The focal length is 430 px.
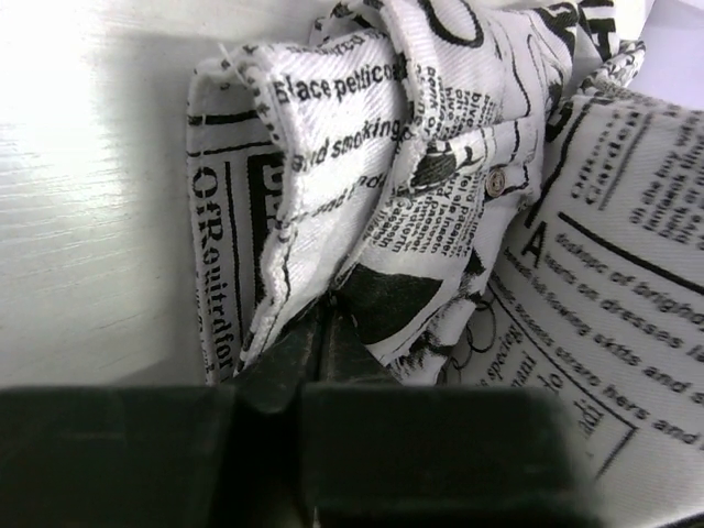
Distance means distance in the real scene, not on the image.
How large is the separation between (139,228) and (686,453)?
142mm

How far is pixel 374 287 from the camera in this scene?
115 millimetres

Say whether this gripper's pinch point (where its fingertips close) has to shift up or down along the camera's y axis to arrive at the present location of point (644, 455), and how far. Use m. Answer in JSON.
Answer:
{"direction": "down", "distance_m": 0.034}

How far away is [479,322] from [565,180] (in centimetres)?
5.6

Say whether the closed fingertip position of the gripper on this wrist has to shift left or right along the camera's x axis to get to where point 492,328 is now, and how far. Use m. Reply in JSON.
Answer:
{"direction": "right", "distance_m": 0.057}

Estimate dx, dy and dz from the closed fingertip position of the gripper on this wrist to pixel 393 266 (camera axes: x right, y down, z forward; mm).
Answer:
(18, -17, -36)

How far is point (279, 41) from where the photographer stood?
94 millimetres

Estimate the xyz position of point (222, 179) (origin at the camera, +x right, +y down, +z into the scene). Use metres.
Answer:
(-0.026, -0.019, 0.094)

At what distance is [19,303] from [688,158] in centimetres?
14.9

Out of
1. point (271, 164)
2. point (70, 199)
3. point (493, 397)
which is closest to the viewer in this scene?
point (493, 397)

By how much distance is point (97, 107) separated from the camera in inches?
2.72

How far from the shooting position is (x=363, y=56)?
8.3 cm

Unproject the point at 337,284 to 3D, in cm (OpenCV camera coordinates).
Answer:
(-0.2, 0.4, 11.2)

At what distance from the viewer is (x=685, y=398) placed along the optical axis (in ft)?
0.366

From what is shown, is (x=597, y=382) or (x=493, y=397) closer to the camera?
(x=493, y=397)

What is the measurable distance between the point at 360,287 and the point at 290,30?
63 millimetres

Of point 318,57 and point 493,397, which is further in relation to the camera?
point 318,57

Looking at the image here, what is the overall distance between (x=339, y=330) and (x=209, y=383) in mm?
39

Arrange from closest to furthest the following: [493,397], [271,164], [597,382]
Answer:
1. [493,397]
2. [271,164]
3. [597,382]

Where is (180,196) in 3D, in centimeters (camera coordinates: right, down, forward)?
(-3.4, -1.5, 8.9)

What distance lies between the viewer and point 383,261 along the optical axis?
0.111 meters

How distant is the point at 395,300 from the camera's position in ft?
0.399

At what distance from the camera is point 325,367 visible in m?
0.091

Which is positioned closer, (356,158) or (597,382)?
(356,158)

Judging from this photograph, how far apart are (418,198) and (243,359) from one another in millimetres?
57

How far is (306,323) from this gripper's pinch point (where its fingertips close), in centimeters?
3.3

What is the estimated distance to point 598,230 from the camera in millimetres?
120
